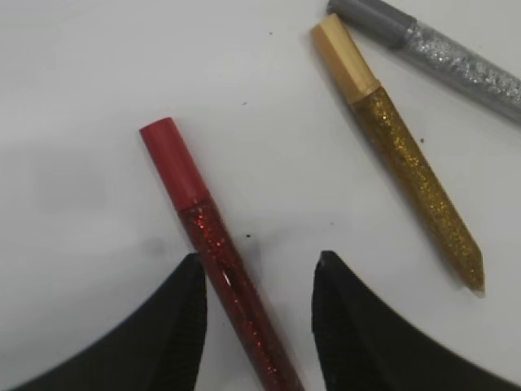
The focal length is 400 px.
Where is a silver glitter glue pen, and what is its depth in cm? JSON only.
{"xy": [427, 53], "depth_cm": 15.5}
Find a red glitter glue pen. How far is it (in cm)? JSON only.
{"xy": [216, 253], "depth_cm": 14.3}
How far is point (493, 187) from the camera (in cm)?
17.8
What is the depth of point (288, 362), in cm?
15.5
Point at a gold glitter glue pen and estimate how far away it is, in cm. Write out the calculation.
Location: (399, 150)
Endpoints: (320, 22), (483, 293)
Size in the image = √((483 - 320)² + (293 - 22)²) = 316 px
Real size ≈ 13.0 cm
Distance = focal length × real size / size in the image = 400 × 13.0 / 316 = 16.5 cm
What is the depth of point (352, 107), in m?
0.156
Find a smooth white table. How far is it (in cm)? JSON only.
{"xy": [98, 98], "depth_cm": 14.4}
